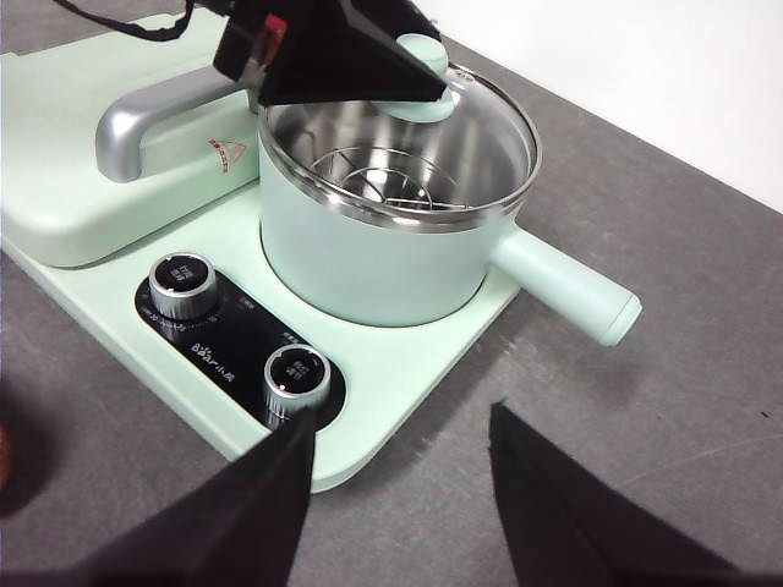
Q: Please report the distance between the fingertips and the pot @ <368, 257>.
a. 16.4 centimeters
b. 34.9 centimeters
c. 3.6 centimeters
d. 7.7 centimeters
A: a
